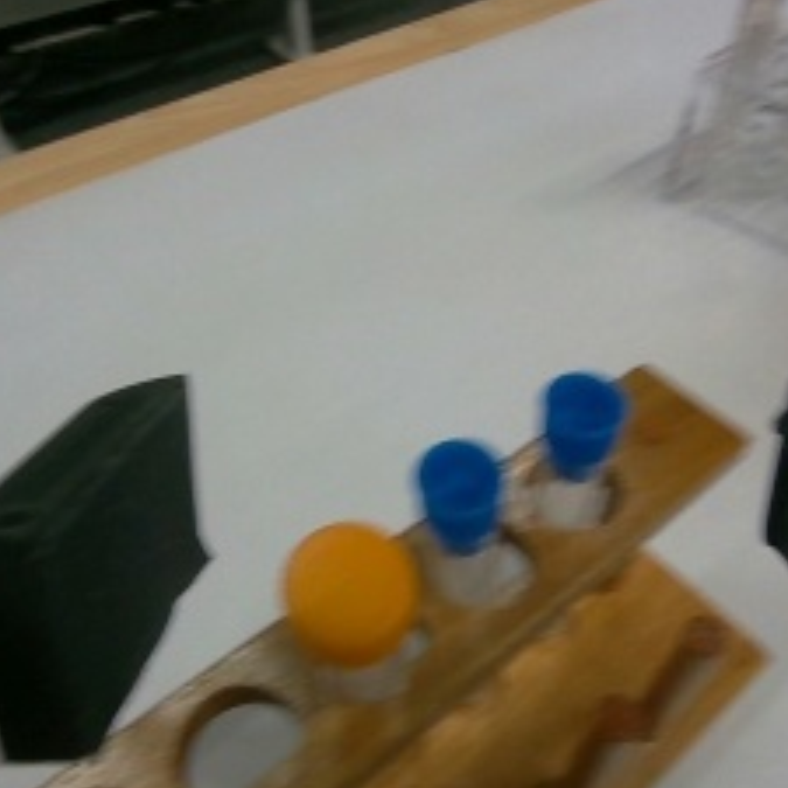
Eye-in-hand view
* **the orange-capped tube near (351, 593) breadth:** 2.0cm
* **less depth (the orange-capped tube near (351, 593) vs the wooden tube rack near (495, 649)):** the orange-capped tube
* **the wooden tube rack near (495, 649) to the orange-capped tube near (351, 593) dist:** 5.0cm
